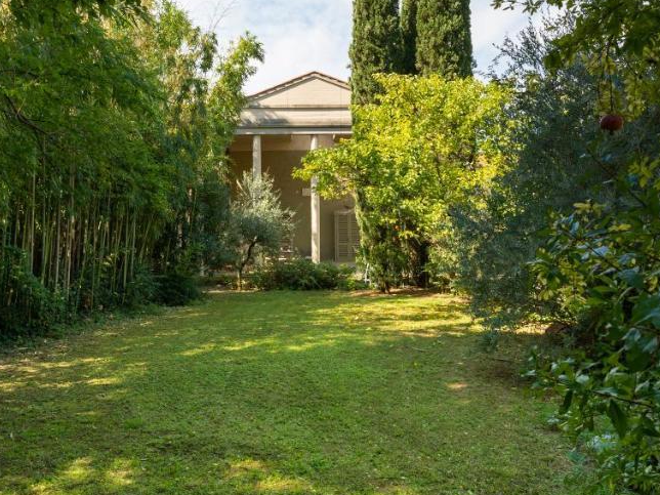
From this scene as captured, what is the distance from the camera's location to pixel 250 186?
1436cm

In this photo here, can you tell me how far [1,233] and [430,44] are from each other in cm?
1060

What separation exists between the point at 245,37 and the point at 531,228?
9117 mm

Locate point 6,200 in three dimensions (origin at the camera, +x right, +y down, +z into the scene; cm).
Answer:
(-384, -57, 648)

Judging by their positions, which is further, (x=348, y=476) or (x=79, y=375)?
(x=79, y=375)

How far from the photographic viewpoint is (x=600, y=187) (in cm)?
134

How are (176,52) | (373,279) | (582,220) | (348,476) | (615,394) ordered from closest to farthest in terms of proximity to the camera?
1. (615,394)
2. (582,220)
3. (348,476)
4. (176,52)
5. (373,279)

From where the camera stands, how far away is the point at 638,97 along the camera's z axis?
190cm

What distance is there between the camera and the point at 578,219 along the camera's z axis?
64.2 inches

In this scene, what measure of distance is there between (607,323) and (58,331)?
27.2ft

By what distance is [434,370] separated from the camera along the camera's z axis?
6303 millimetres

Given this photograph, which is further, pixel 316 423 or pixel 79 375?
pixel 79 375

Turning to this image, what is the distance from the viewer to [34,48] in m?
3.98

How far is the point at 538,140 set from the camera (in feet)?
18.1

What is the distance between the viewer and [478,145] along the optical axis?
10454mm

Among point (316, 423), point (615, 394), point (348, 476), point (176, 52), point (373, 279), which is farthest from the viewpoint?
point (373, 279)

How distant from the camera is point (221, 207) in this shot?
12799 mm

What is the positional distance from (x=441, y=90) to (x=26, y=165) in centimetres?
779

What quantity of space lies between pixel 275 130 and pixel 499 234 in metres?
12.2

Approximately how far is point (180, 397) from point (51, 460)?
4.86 feet

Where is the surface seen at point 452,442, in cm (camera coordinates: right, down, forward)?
(83, 133, 423)

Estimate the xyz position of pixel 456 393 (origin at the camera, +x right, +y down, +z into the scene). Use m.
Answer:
(1.13, 1.29, 5.49)

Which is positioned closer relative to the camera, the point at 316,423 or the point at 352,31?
the point at 316,423
